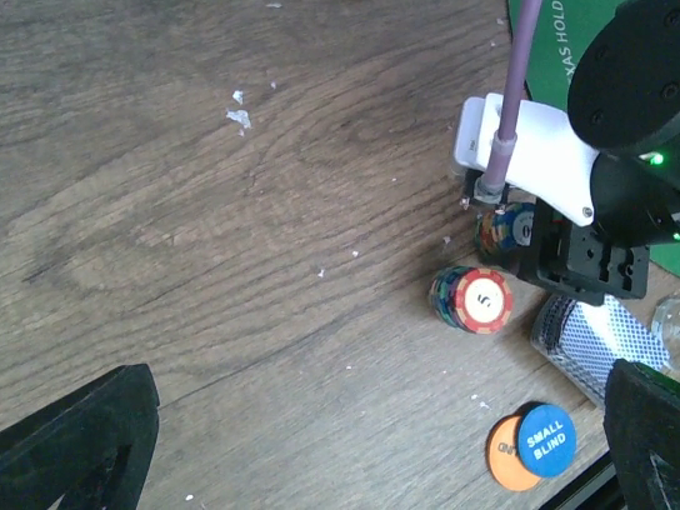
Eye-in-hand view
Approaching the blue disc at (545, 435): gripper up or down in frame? down
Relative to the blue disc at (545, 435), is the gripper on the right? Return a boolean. false
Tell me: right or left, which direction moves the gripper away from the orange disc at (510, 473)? left
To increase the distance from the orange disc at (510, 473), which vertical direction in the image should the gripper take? up
